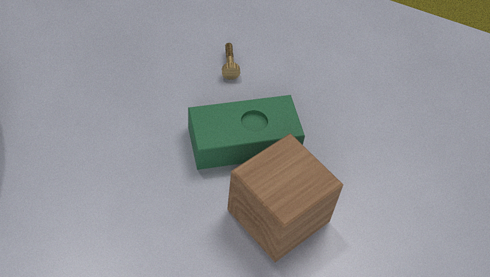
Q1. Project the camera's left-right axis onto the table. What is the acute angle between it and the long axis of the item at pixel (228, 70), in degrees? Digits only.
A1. 86

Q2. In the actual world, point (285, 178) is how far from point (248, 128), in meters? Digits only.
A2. 0.06

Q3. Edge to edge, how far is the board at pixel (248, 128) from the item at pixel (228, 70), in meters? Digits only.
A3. 0.03

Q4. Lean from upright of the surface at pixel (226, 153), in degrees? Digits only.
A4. 0

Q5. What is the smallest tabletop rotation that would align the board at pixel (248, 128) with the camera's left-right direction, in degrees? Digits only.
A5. 13

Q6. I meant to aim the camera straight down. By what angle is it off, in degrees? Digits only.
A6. 37

